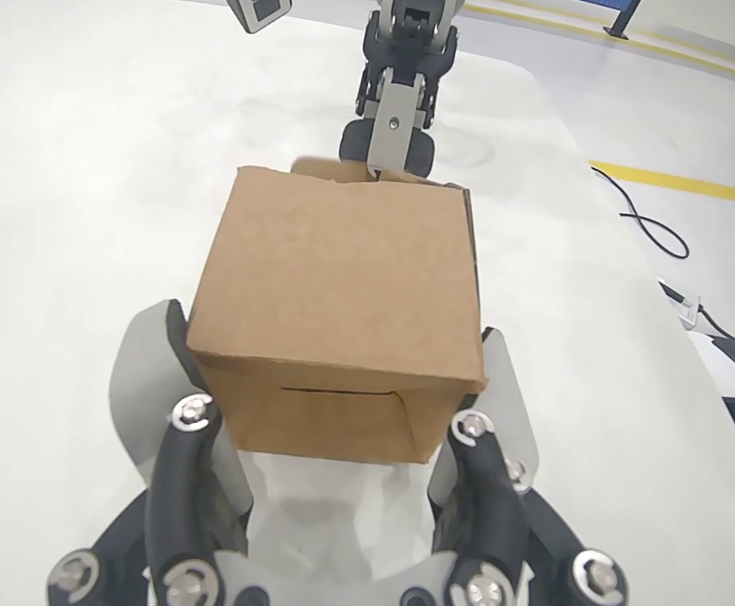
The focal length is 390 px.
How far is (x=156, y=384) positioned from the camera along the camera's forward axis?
0.084 metres

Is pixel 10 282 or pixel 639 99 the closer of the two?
pixel 10 282

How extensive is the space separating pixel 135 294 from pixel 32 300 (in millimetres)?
48

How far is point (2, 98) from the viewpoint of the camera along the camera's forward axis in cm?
26.7

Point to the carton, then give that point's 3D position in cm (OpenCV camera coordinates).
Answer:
[343,276], at (-0.7, -0.8, 11.5)

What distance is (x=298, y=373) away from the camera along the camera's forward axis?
101 mm

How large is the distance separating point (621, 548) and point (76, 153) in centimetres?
37.9

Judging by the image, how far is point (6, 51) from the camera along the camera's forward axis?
0.307 m

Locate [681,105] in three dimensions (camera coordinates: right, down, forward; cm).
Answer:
(168.4, -106.1, 215.3)

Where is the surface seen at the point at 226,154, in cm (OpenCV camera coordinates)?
(-10.0, -10.5, 27.5)

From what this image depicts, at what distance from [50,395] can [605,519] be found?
25.2 centimetres

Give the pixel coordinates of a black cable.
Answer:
(649, 220)

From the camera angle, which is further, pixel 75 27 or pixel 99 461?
pixel 75 27

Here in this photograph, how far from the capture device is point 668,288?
3.687 ft

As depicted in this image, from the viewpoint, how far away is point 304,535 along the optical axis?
5.60 inches

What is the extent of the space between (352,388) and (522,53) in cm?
265.9

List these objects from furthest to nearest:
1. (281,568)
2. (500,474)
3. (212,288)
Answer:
(281,568) > (212,288) > (500,474)

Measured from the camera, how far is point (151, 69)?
1.074ft

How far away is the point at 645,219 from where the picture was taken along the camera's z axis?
56.28 inches
